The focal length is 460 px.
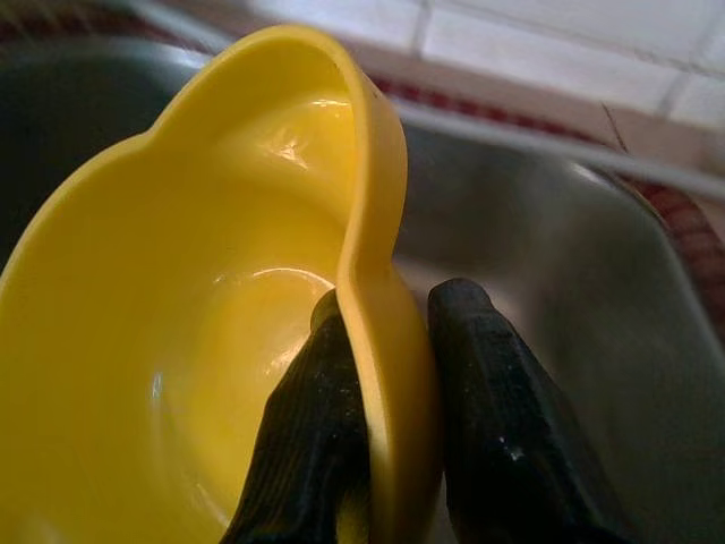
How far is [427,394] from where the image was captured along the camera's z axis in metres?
0.066

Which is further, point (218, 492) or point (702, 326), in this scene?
point (702, 326)

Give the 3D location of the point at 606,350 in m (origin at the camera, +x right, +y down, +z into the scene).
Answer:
(0.143, 0.049, 0.264)

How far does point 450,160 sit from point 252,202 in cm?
19.7

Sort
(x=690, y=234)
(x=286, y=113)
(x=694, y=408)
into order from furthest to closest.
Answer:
(x=690, y=234) > (x=694, y=408) > (x=286, y=113)

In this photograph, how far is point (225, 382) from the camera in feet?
0.449

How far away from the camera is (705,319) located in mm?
207

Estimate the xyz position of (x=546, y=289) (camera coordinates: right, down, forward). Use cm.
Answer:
(13.0, 1.6, 31.9)

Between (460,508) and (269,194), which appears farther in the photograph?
(269,194)

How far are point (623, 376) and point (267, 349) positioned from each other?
0.205 meters

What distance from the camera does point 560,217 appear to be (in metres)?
0.295

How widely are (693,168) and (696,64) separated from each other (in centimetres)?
8.5

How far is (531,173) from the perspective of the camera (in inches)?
11.37

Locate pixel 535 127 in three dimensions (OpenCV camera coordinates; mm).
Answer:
(112, -90, 293)

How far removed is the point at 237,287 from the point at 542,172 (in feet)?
0.726

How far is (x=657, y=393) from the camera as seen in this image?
21.8 centimetres

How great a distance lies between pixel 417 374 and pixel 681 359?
20.6cm

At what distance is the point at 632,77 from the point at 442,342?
35.5 centimetres

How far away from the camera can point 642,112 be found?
34.6 centimetres

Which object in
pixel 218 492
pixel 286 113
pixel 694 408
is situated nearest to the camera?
pixel 286 113

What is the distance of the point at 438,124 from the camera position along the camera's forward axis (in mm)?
285

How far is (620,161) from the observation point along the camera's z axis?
0.885 ft

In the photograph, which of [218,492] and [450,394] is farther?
[218,492]
